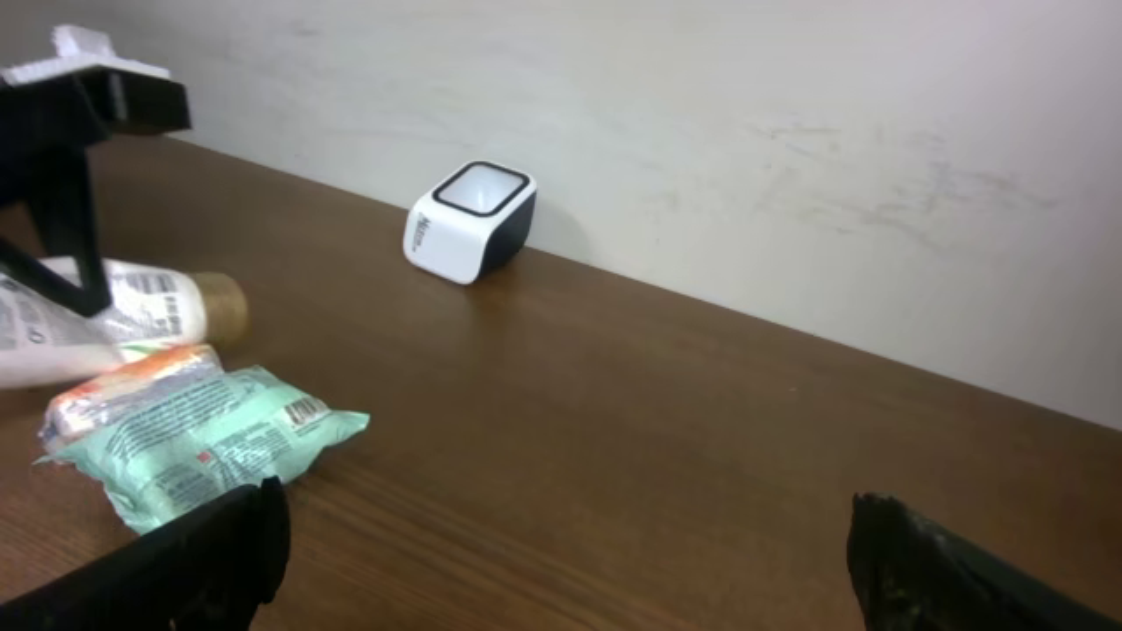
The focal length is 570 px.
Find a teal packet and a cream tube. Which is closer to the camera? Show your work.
Teal packet: at (239, 430), depth ≈ 27.7 cm
Cream tube: at (172, 309), depth ≈ 31.9 cm
Depths: 27.7 < 31.9
Answer: teal packet
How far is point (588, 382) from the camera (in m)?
0.444
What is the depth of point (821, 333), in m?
0.603
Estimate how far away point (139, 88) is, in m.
0.284
